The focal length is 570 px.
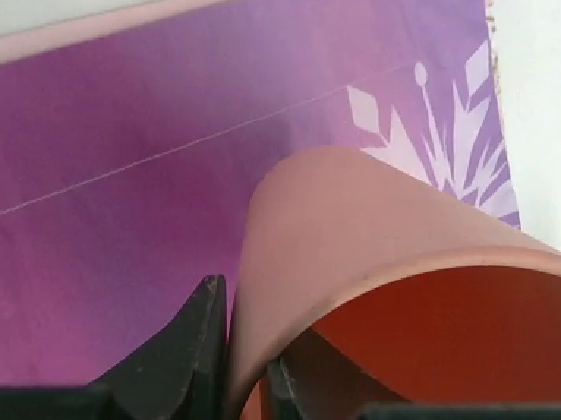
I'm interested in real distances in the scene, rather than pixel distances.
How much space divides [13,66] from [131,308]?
0.10 m

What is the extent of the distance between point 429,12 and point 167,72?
13.6 cm

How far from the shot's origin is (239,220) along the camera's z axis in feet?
0.78

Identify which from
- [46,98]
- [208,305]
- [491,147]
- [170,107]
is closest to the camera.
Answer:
[208,305]

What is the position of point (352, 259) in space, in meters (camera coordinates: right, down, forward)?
(0.012, 0.009, 0.100)

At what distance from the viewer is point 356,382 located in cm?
8.1

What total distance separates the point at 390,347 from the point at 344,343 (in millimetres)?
14

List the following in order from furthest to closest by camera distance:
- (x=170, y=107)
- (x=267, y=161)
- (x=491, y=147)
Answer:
(x=491, y=147) → (x=267, y=161) → (x=170, y=107)

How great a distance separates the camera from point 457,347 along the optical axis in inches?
6.61

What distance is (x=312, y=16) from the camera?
242 mm

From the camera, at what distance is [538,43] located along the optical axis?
0.32 m

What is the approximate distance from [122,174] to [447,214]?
0.415 ft

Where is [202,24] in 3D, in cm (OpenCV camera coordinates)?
(-3.0, -7.1, 21.7)

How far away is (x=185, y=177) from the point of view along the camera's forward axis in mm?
222

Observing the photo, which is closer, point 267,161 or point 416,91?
point 267,161

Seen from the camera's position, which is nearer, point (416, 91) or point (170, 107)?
point (170, 107)

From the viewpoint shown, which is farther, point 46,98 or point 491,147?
point 491,147

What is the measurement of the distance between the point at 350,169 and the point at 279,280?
9.2 centimetres

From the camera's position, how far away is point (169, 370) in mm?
84

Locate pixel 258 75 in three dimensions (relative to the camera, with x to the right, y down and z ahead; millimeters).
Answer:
(-9, -55, 233)

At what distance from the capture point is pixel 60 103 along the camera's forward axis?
19.3cm

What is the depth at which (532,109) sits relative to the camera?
32.6 centimetres

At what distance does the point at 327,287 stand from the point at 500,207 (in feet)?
0.84
